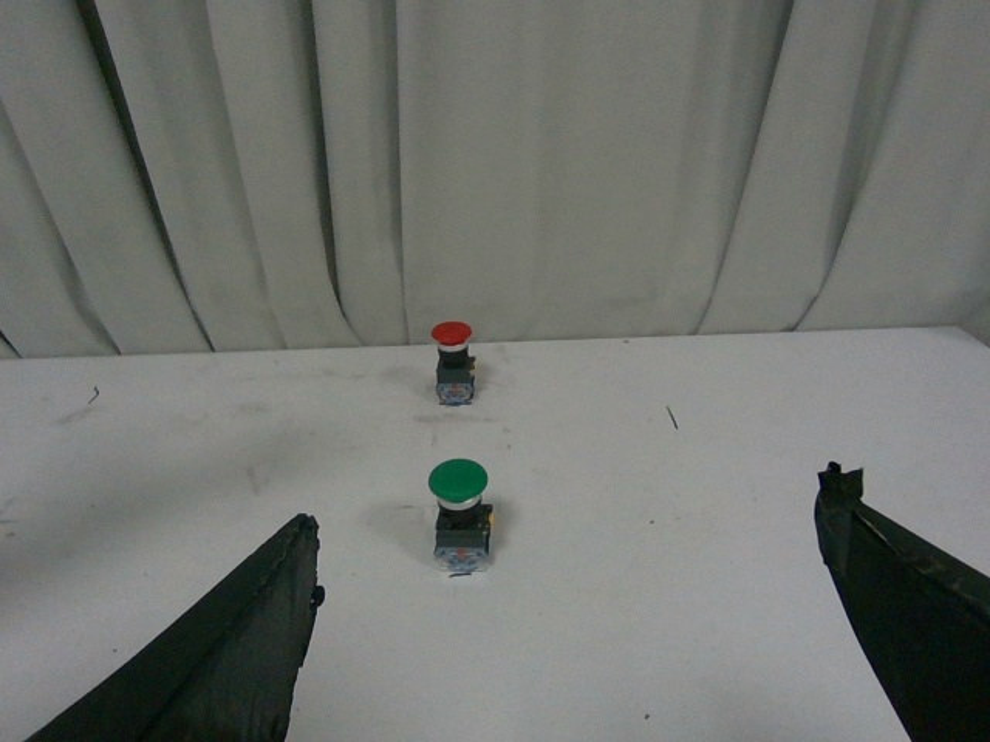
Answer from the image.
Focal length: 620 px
1. Turn the image a quarter turn anticlockwise: which of the round cap at (x=458, y=479) or the red-capped button at (x=449, y=333) is then nearer the left-hand edge?
the red-capped button
2. If they were matching objects, which would take up fewer pixels in this wrist-camera shot, the round cap at (x=458, y=479) or the red-capped button at (x=449, y=333)?
the red-capped button
